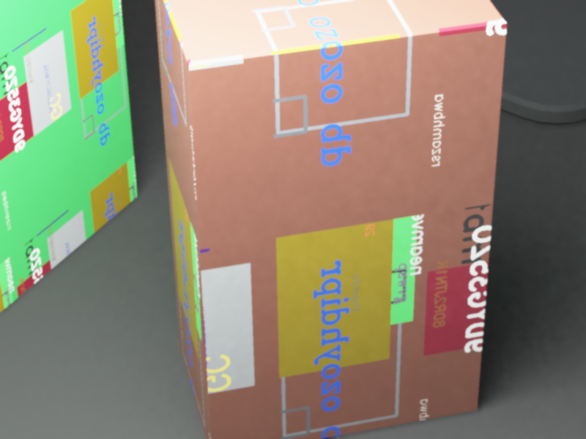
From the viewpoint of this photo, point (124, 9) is 80.7 centimeters away.
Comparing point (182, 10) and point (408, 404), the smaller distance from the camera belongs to point (182, 10).
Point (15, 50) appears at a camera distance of 56.8 centimeters.
